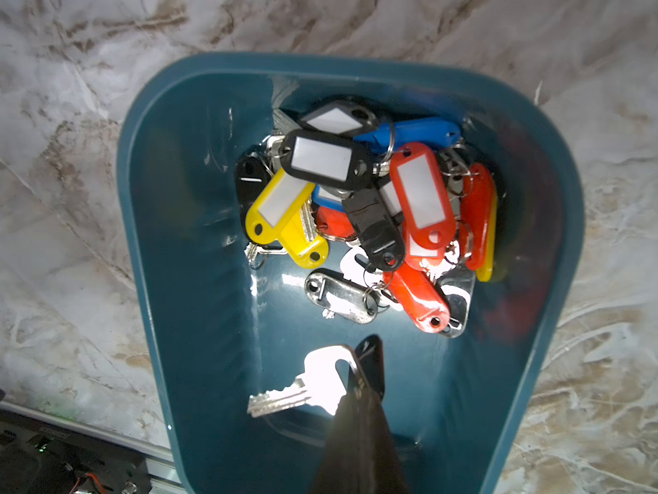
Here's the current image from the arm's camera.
What displacement of the key at (369,207), in camera-frame left/right, up/down and forward/back, would make it coincide with the storage box at (173,260)? In inches, please. Use signs: + is left and up and forward.
(3.6, -1.0, -0.5)
Is the width of the key smaller than 1.4in?
yes
